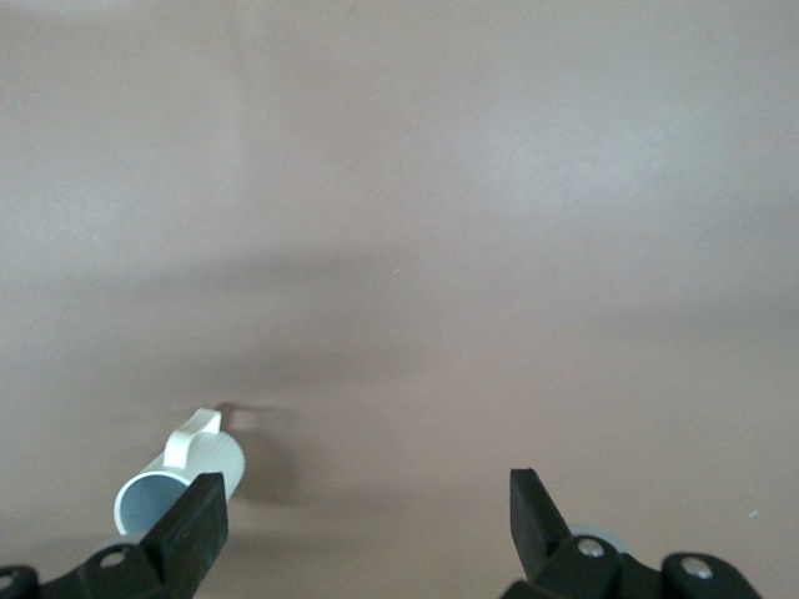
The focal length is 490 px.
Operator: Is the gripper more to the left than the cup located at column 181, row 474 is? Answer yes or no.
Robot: no
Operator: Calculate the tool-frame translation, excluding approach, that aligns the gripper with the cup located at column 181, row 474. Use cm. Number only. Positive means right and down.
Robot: (-17.1, 11.2)
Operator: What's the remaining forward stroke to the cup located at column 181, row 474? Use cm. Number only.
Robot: 22.6
